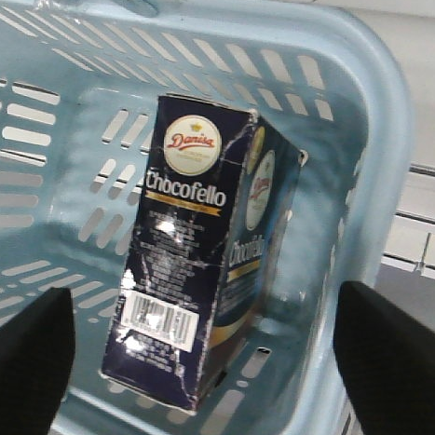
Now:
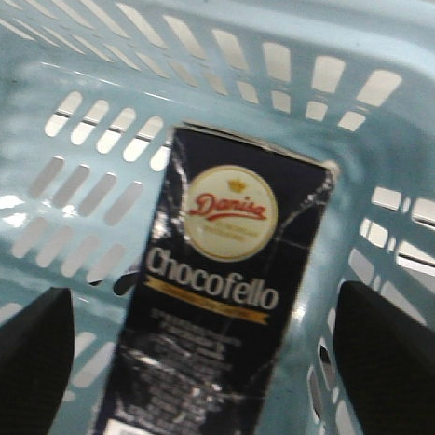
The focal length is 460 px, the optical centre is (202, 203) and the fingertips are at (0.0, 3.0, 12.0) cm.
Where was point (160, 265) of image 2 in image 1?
[153, 183]
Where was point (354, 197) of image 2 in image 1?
[343, 177]
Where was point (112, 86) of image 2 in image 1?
[150, 101]
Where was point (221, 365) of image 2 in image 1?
[192, 244]
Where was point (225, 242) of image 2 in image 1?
[190, 163]
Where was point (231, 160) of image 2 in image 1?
[192, 112]
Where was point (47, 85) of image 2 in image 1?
[103, 105]
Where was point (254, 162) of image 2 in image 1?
[206, 112]
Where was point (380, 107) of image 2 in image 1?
[326, 90]
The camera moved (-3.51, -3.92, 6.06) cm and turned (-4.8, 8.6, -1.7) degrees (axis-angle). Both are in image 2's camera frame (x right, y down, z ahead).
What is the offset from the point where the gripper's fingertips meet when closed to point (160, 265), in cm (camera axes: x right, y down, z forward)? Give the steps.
Same point in image 1: (153, 183)
Lens distortion: small
With the camera's turn undone = (153, 183) rotated by (4.8, -8.6, 1.7) degrees = (82, 140)
Shift in y = 140 - 265 = -125 px
Pixels from centre = 140 - 203 = -63 px
Depth = (focal length × move down - pixels from centre × move ahead) / shift = (460 × (-3.92) - (-63) × 6.06) / (-125) = (-1803.2 - (-381.78)) / (-125) = -1421.42 / (-125) = 11.4 cm
Right of the camera = (x - centre x) × depth / focal length = (160 - 202) × 11.4 / 460 = -1.0 cm
Down from the camera = (y - centre y) × depth / focal length = (265 - 203) × 11.4 / 460 = 1.5 cm
From the fingertips = (right, down, depth) - fingertips = (-1.0, 1.5, 11.4) - (0.0, 3.0, 12.0) = (-1.0, -1.5, -0.6) cm
Between the fingers? maybe
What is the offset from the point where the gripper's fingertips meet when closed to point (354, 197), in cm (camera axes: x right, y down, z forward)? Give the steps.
Same point in image 1: (343, 177)
Lens distortion: small
With the camera's turn undone = (343, 177) rotated by (4.8, -8.6, 1.7) degrees = (272, 143)
Shift in x = 272 - 354 = -82 px
Pixels from centre = 272 - 202 = 70 px
Depth = (focal length × move right - pixels from centre × move ahead) / shift = (460 × (-3.51) - 70 × 6.06) / (-82) = (-1614.6 - 424.2) / (-82) = -2038.8 / (-82) = 24.9 cm
Right of the camera = (x - centre x) × depth / focal length = (354 - 202) × 24.9 / 460 = 8.2 cm
Down from the camera = (y - centre y) × depth / focal length = (197 - 203) × 24.9 / 460 = -0.3 cm
From the fingertips = (right, down, depth) - fingertips = (8.2, -0.3, 24.9) - (0.0, 3.0, 12.0) = (8.2, -3.3, 12.9) cm
Between the fingers? no
